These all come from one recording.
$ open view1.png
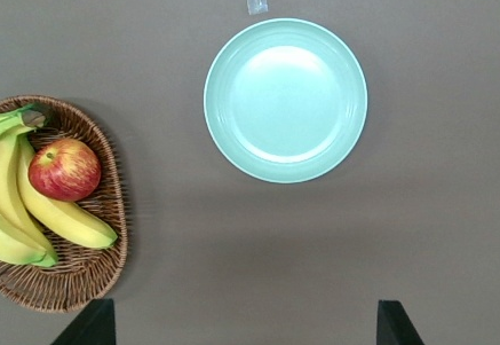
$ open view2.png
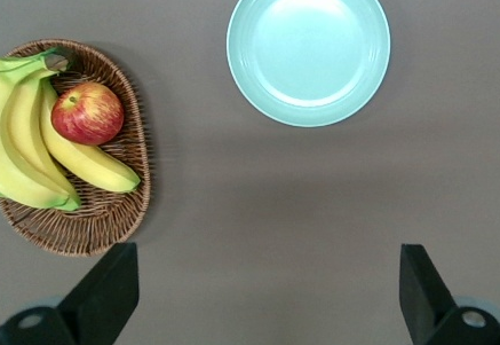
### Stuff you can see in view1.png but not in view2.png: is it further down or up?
Up.

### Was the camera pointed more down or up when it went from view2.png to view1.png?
Up.

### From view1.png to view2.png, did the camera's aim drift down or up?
Down.

